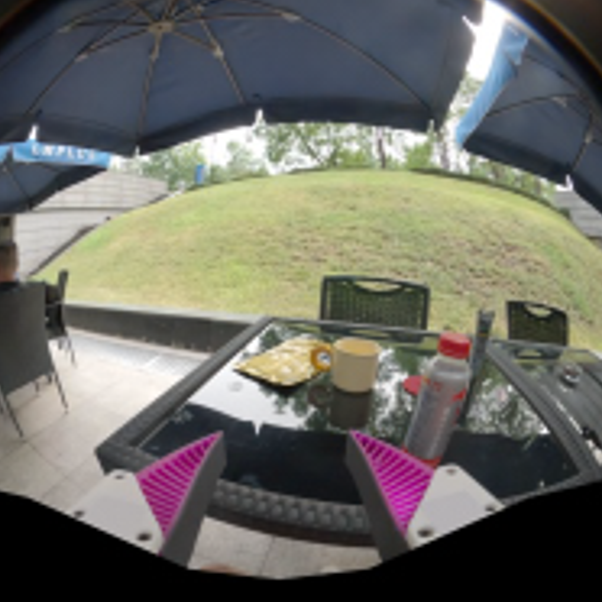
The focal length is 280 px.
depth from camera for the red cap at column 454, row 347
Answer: Approximately 0.27 m.
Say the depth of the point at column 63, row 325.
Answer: About 1.66 m.
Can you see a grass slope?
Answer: yep
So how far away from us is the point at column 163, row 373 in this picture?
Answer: Approximately 2.00 m.
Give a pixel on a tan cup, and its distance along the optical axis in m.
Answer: column 354, row 367, 0.49 m
